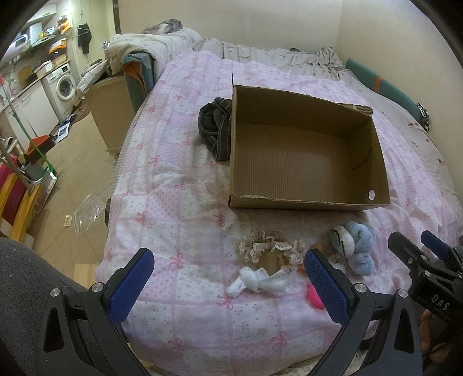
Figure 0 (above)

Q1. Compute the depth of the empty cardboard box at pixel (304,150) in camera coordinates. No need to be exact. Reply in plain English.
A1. The depth is 0.33 m.

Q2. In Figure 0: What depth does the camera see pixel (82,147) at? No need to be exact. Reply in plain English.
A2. That's 1.11 m.

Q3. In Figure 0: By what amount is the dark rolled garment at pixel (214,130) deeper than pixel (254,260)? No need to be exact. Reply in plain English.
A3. Roughly 0.14 m farther from the camera.

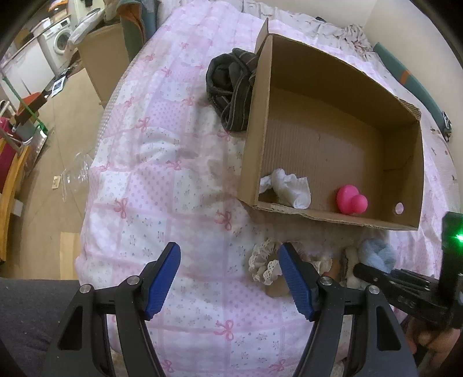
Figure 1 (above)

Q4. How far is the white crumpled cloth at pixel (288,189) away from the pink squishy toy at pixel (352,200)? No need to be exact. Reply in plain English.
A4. ~0.11 m

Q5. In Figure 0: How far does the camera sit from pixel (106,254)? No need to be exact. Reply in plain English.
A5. I'd estimate 0.24 m.

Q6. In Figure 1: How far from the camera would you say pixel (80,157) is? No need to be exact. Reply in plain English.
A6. I'd say 0.72 m.

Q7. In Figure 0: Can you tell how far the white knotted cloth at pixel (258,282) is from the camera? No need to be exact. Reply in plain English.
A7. 0.22 m or so.

